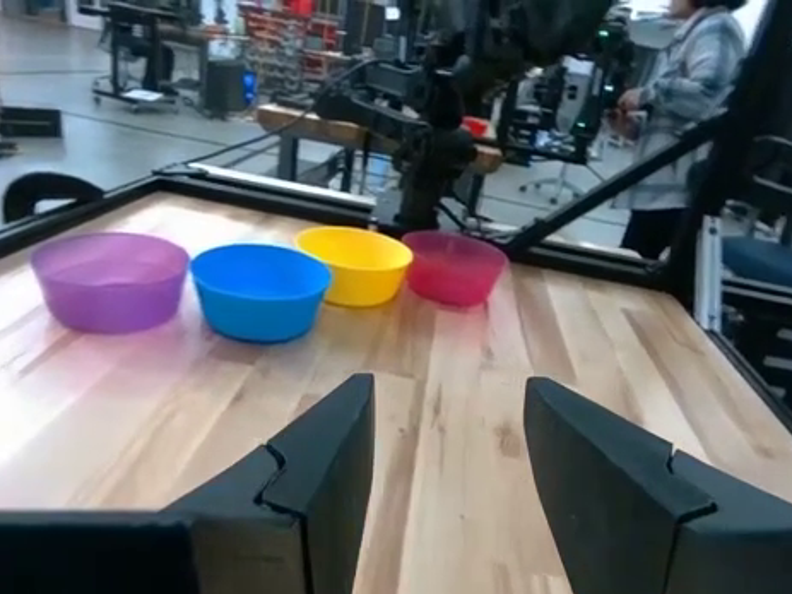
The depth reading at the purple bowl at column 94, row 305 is 424 mm.
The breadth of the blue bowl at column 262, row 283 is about 101 mm.
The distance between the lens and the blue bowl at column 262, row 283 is 536 mm.
